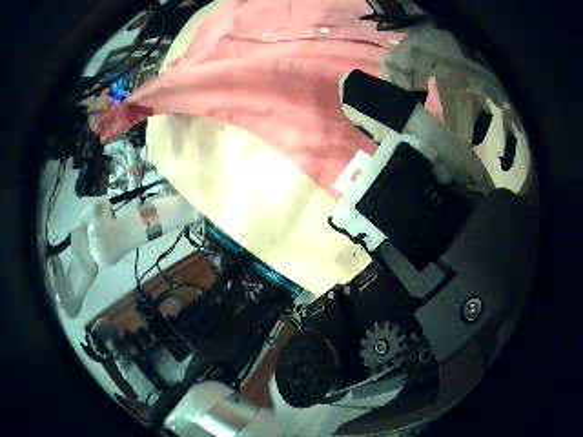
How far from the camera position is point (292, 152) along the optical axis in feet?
0.46

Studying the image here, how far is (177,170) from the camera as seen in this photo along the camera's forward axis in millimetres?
281

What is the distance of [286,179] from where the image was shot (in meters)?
0.16

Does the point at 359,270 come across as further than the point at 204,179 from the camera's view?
No

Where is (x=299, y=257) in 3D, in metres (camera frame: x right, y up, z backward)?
(0.019, -0.062, -0.191)

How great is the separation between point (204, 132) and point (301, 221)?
22.6cm

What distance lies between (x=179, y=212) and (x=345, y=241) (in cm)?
38.2

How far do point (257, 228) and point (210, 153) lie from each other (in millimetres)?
153

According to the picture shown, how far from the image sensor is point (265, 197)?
0.602ft

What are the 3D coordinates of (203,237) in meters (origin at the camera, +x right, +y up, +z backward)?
(-0.272, -0.075, -0.402)

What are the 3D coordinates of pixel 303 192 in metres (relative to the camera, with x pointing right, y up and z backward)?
(0.019, 0.026, -0.156)

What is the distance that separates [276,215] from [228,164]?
10.9 cm

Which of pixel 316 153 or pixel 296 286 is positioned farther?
pixel 296 286

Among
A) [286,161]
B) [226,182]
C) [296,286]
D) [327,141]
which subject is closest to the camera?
[327,141]

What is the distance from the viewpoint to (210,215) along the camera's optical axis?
26.3 centimetres

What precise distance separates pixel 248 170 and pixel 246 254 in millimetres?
221

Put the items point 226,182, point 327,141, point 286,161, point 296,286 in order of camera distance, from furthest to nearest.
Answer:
point 296,286, point 226,182, point 286,161, point 327,141

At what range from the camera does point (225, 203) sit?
0.745 feet

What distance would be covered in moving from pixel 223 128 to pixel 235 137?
3.4 cm

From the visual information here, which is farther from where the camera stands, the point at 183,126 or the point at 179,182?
the point at 179,182

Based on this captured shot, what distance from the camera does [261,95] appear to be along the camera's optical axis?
4.84 inches

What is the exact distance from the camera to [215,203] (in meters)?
0.24

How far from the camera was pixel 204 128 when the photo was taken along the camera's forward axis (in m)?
0.19
